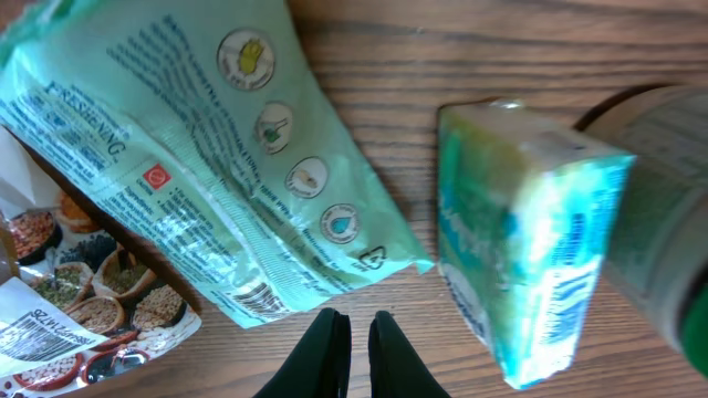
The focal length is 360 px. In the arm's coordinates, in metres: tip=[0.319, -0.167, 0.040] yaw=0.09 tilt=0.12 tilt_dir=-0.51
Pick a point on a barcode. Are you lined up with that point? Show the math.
Barcode: pixel (30, 344)
Where the gripper would land: (343, 254)
Gap right in the picture: about -0.098 m
Gap up in the picture: about -0.017 m
Picture right, in the arm's axes = (cos(yaw), sin(yaw)) = (cos(0.09), sin(0.09)) = (0.996, 0.090)
Picture up, in the arm's axes = (-sin(yaw), cos(yaw)) = (-0.090, 0.996)
Move = gap right * picture right + gap up * picture up = -0.098 * (0.996, 0.090) + (-0.017) * (-0.090, 0.996) = (-0.096, -0.026) m
New position = tip + move = (0.319, -0.167) + (-0.096, -0.026) = (0.223, -0.193) m
Distance to move = sqrt((-0.096)^2 + (-0.026)^2) = 0.099 m
Lined up (within 0.02 m)? 0.099 >= 0.02, so no
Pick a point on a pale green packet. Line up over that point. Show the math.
Pale green packet: pixel (160, 94)
Where the gripper would land: (343, 254)
Gap right in the picture: about -0.042 m
Gap up in the picture: about 0.056 m
Picture right, in the arm's axes = (cos(yaw), sin(yaw)) = (cos(0.09), sin(0.09)) = (0.996, 0.090)
Picture up, in the arm's axes = (-sin(yaw), cos(yaw)) = (-0.090, 0.996)
Move = gap right * picture right + gap up * picture up = -0.042 * (0.996, 0.090) + 0.056 * (-0.090, 0.996) = (-0.047, 0.052) m
New position = tip + move = (0.319, -0.167) + (-0.047, 0.052) = (0.272, -0.115) m
Distance to move = sqrt((-0.047)^2 + 0.052^2) = 0.070 m
Lined up already (within 0.02 m)? 0.070 >= 0.02, so no
